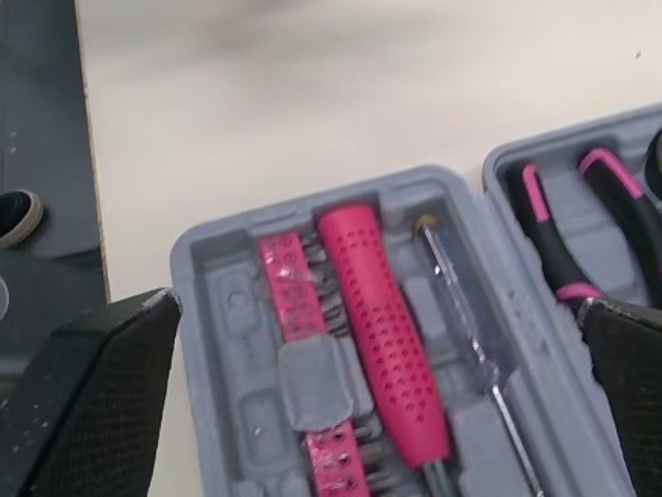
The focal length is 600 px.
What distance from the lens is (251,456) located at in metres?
0.20

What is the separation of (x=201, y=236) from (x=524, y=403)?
0.14 m

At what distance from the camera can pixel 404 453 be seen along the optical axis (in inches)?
7.57

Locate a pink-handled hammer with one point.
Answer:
[384, 342]

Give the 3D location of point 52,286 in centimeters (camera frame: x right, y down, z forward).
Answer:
(-17.4, 2.4, 37.0)

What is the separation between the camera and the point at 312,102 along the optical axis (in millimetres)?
291

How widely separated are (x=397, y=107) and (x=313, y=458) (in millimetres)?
168

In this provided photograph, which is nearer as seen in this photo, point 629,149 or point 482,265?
point 482,265

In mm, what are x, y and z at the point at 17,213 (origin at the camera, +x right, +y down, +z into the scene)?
(-573, -63, 1092)

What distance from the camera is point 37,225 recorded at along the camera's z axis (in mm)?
1128

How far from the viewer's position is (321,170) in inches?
10.64

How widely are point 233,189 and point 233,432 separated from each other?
0.369 feet

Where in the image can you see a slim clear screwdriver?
(482, 356)

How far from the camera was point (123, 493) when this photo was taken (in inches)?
2.89

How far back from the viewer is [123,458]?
0.07 m

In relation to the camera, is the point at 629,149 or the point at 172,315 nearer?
the point at 172,315

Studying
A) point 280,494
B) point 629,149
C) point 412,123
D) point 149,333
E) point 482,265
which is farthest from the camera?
point 412,123

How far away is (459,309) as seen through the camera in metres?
0.22

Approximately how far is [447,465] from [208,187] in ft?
0.52
